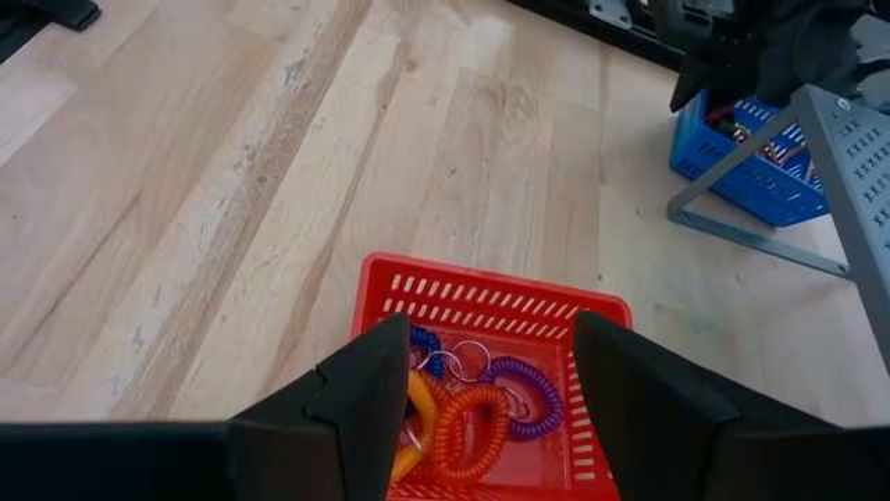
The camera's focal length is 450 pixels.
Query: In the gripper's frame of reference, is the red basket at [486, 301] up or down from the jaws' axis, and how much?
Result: 6.1 centimetres down
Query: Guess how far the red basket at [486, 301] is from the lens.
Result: 25.7 centimetres
